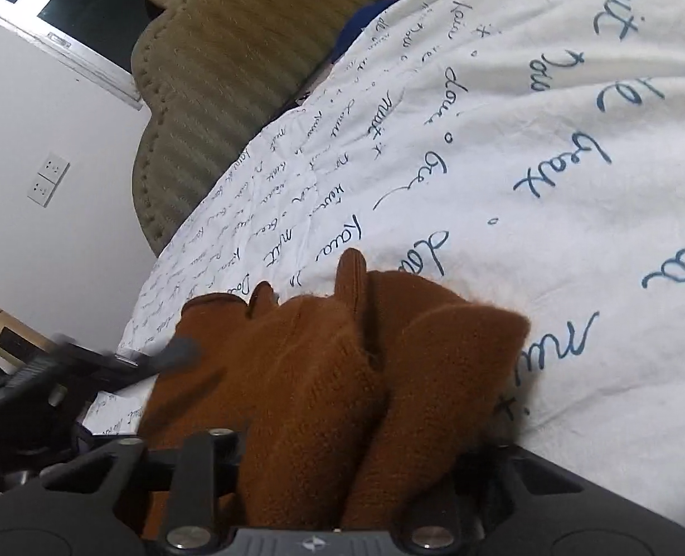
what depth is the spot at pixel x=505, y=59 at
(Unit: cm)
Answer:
17.4 centimetres.
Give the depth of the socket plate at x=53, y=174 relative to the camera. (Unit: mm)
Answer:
1112 millimetres.
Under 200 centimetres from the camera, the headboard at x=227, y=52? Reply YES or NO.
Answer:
YES.
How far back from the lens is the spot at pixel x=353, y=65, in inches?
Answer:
19.2 inches.
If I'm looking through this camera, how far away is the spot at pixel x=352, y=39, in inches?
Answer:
37.2 inches.
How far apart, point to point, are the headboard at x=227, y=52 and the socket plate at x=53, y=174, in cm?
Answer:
70.9 centimetres.
